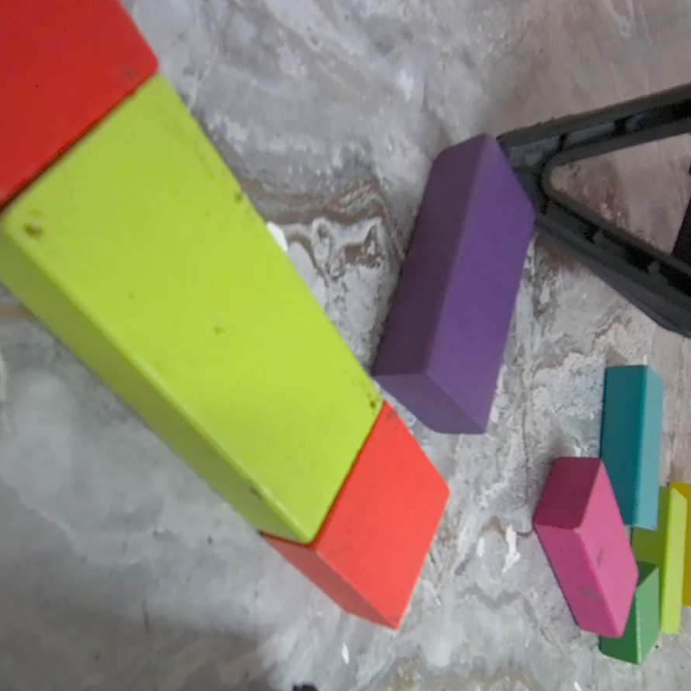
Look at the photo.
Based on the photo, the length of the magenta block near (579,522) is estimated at 6.4 centimetres.
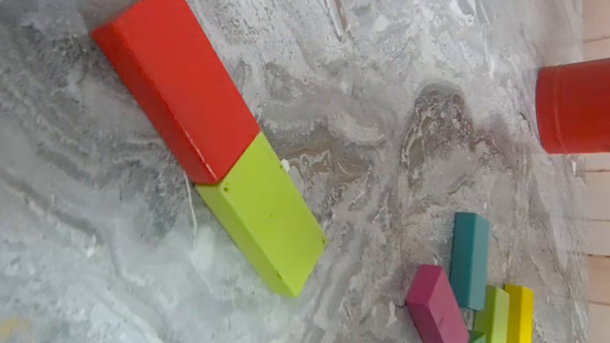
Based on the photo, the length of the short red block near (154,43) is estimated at 5.9 centimetres.
